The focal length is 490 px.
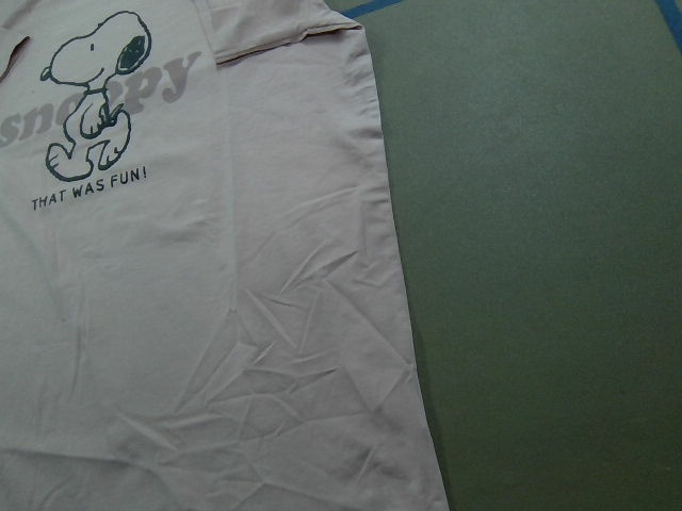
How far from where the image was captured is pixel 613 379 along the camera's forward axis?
0.253 meters

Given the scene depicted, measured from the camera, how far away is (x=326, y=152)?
1.138 ft

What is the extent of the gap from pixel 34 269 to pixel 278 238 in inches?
8.16

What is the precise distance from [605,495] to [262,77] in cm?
35.1

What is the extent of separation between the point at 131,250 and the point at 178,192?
0.182ft

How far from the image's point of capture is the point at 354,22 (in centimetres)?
37.2

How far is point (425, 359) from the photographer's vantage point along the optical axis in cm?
28.3

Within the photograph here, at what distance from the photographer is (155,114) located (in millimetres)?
404

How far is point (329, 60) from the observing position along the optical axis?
1.223 ft

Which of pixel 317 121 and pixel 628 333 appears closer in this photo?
pixel 628 333

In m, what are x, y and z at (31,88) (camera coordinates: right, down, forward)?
(-0.292, -0.155, 0.461)

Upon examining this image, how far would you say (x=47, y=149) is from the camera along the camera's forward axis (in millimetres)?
428

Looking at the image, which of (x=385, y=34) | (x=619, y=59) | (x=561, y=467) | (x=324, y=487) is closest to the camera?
(x=561, y=467)

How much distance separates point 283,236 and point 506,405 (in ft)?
0.566

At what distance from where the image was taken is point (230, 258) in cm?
34.0

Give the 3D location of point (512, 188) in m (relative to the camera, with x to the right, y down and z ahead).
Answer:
(0.103, -0.040, 0.300)

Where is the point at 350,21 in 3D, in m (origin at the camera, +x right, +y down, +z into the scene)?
(0.006, -0.176, 0.373)

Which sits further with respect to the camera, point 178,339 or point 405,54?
point 405,54

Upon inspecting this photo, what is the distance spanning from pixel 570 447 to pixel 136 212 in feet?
1.074

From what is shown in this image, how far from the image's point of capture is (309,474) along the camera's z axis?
0.281 m

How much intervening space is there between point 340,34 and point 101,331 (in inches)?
11.11

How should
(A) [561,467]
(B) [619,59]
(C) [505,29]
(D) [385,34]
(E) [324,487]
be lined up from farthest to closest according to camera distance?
(D) [385,34]
(C) [505,29]
(B) [619,59]
(E) [324,487]
(A) [561,467]
